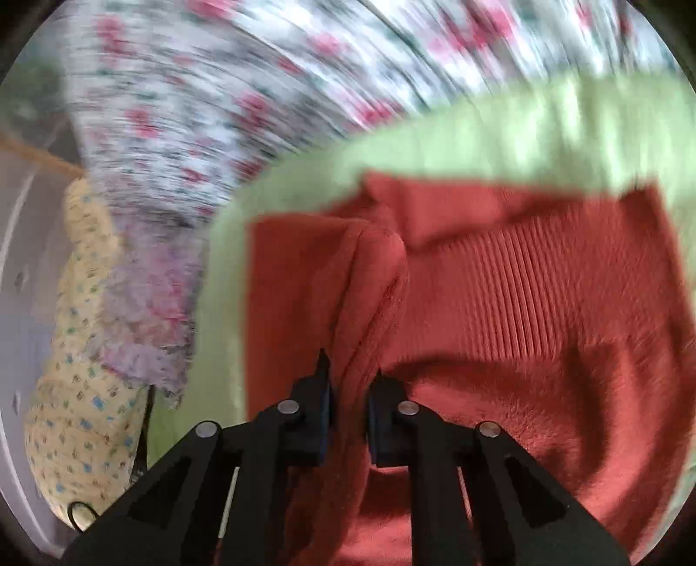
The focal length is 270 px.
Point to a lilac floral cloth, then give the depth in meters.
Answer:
(147, 314), 0.446 meters

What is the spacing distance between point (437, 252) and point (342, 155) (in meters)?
0.125

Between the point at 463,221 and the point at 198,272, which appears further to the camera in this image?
the point at 198,272

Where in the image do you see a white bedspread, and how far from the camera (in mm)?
[217,109], 178 mm

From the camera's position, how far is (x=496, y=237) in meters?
0.111

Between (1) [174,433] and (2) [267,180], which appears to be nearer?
(2) [267,180]

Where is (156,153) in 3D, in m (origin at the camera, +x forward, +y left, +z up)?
(0.238, 0.233, 0.166)

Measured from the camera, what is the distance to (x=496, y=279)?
110mm

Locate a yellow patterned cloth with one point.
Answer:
(73, 392)

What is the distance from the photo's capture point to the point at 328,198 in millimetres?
215

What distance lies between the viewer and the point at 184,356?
49.3 cm

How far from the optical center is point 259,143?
0.230m

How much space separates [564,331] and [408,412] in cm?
8.1

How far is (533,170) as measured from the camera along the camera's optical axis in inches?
4.25

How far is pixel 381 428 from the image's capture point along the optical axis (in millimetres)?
72

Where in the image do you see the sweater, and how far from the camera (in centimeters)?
[522,304], 10.1 centimeters

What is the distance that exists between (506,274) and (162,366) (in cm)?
62.3

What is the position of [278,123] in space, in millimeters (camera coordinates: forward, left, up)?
(197, 59, 144)

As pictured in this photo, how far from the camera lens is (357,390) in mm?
92

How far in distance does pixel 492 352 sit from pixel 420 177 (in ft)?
0.370

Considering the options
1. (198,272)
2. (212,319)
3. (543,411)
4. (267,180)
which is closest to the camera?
(543,411)

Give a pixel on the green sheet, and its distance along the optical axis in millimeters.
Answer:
(478, 130), 123 millimeters
